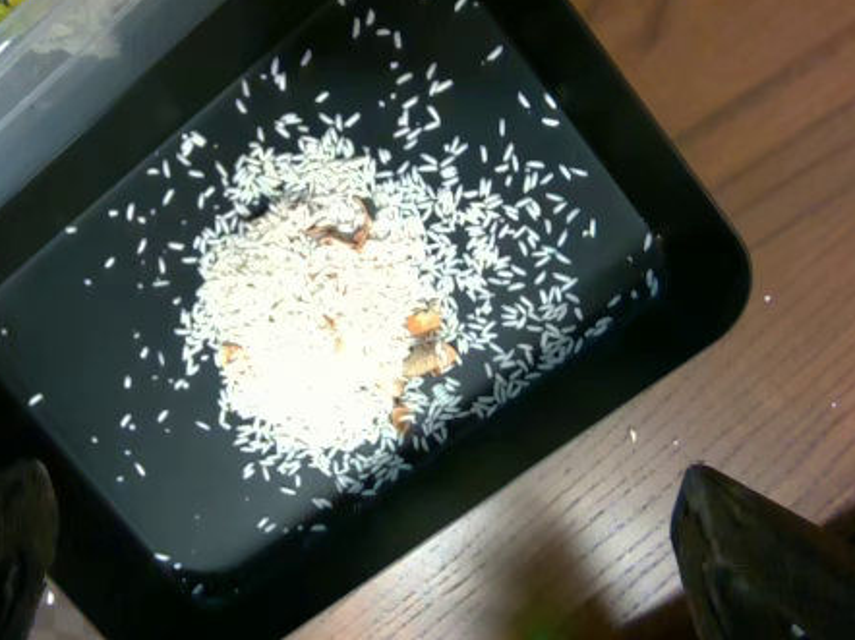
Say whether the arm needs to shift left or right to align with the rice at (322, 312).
left
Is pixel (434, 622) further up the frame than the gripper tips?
no
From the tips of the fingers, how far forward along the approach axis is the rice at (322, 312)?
15.0 centimeters
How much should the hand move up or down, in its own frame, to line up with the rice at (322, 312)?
4.0 centimeters down
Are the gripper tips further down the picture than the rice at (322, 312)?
yes
